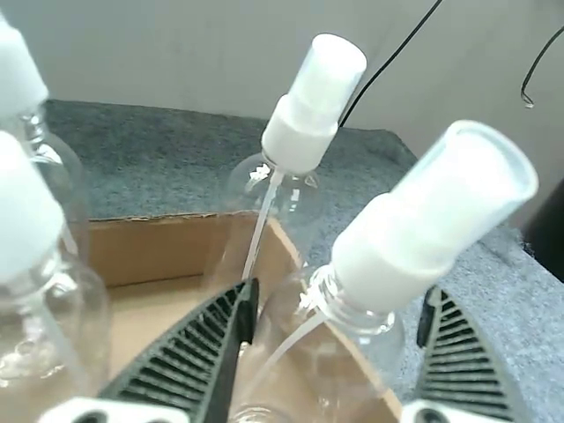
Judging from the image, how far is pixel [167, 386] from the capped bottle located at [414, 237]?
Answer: ~5.8 centimetres
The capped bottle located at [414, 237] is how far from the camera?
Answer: ~7.4 centimetres
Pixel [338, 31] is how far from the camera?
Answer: ~40.6 centimetres
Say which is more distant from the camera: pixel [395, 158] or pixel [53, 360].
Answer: Pixel [395, 158]
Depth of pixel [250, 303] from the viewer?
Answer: ~11.1 centimetres
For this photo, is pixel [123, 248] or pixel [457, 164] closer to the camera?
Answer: Pixel [457, 164]
